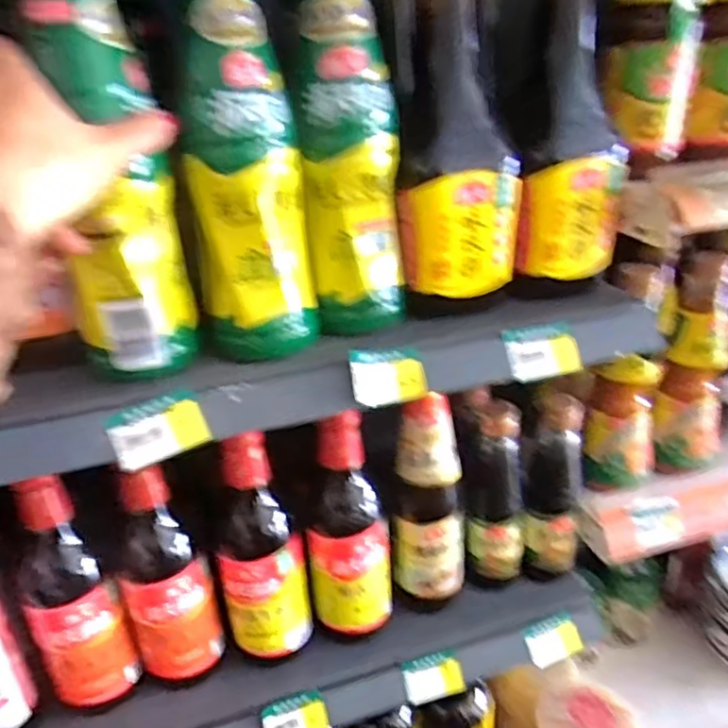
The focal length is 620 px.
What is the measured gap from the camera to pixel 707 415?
0.605 meters

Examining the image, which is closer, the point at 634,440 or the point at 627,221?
the point at 627,221

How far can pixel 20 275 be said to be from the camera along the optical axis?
9.25 inches

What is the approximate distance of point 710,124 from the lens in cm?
46.8

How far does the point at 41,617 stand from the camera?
1.551 ft

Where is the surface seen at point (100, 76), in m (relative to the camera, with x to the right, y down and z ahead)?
(-0.134, -0.146, 0.320)

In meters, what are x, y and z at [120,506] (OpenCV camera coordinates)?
(-0.182, 0.106, 0.466)

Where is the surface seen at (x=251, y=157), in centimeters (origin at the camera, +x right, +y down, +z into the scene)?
(-6.4, -11.8, 35.8)

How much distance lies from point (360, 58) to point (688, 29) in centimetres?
23.6

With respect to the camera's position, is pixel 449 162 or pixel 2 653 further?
pixel 2 653

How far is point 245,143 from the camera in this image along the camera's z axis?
0.353 metres

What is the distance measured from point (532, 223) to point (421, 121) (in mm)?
105

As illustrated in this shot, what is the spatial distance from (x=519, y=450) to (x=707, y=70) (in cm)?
32.6

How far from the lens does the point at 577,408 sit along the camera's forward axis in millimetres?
543

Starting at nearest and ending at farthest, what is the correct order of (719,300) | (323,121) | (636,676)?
1. (323,121)
2. (719,300)
3. (636,676)

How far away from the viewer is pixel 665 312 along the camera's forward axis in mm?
629

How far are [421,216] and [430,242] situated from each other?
0.058 ft

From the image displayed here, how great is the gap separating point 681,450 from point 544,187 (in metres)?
0.332

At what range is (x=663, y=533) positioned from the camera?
58.2cm

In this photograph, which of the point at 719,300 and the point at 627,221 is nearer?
the point at 627,221

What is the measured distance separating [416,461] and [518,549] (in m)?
0.162

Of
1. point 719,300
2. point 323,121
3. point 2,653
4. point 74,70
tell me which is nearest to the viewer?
point 74,70

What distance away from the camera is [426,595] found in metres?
0.581
